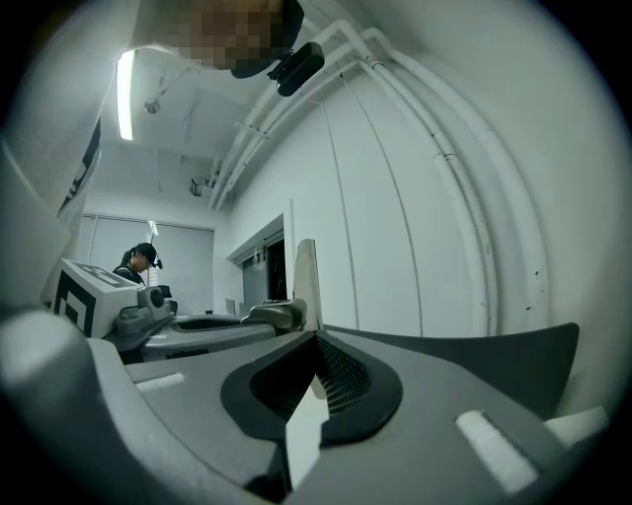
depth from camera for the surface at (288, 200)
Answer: 1.16 m
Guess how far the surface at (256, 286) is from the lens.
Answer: 2.16 m
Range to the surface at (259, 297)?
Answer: 2.07 m
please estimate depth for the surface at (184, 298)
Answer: 2.01 m
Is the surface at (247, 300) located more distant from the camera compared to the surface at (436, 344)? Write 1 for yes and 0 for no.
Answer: 1
